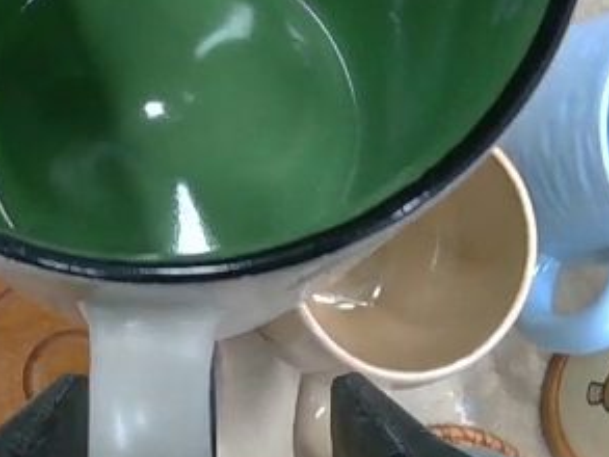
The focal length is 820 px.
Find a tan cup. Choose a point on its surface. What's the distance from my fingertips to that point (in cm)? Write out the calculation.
Where the fingertips would meet: pixel (211, 388), depth ≈ 15.0 cm
Tan cup: pixel (437, 296), depth ≈ 30.4 cm
Ahead = object depth - fingertip depth = 30.4 - 15.0 = 15.4 cm
Right of the fingertips ≈ 8.3 cm
Down from the fingertips ≈ -1.8 cm
Total distance = √(ahead² + right² + down²) = √(15.4² + 8.3² + (-1.8)²) = 17.6 cm
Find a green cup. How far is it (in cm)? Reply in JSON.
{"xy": [109, 30], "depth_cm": 17.8}
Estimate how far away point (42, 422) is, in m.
0.115
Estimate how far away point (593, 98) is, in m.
0.268
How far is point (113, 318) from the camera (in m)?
0.100
